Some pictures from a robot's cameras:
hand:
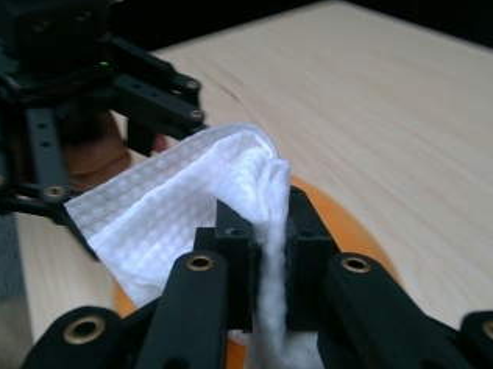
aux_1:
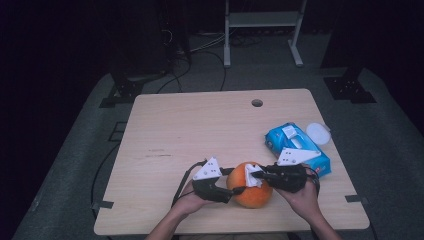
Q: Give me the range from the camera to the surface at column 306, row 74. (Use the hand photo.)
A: 44.8 centimeters
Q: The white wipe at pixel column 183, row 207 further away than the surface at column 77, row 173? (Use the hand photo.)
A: No
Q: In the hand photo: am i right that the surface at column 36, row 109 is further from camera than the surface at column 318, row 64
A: No
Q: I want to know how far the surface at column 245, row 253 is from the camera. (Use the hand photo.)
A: 7.4 centimeters
